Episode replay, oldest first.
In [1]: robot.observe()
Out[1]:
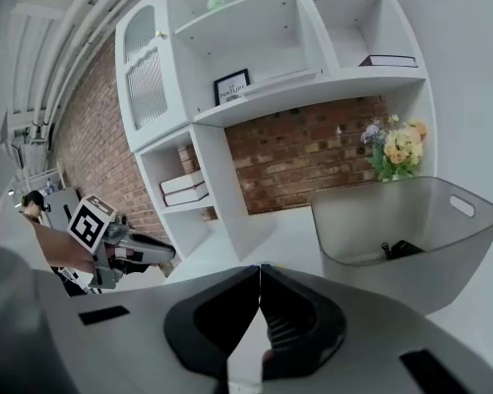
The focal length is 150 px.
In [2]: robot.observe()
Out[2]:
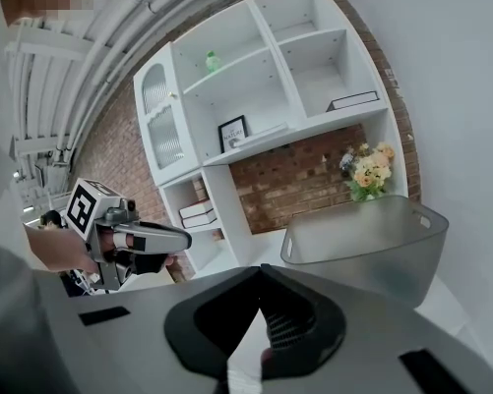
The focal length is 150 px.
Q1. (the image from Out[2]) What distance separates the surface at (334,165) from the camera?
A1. Approximately 665mm.

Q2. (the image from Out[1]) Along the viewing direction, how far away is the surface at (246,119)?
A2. I'd estimate 555mm.

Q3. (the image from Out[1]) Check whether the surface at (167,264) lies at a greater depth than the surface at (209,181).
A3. Yes

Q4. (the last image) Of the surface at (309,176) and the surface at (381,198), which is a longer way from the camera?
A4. The surface at (309,176).

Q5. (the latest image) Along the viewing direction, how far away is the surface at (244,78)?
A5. Roughly 540mm.

